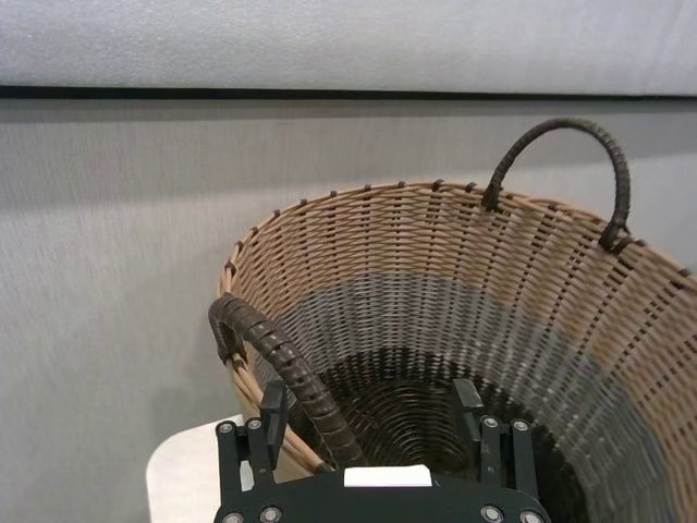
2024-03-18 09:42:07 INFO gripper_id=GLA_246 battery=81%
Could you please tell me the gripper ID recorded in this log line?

The gripper ID in the log line is GLA_246.

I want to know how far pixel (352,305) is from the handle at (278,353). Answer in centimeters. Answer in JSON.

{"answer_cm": 38.4}

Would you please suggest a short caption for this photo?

Robot gripper above a woven basket

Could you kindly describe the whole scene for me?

A black gripper reaches in from the bottom of the view, over a large round woven container with two dark brown loops on its rim. Behind it is a plain grey surface with a dark horizontal strip near the top, and part of a white object shows at the lower left.

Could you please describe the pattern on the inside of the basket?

It has a woven pattern in broad bands of tan, grey and a dark colour.

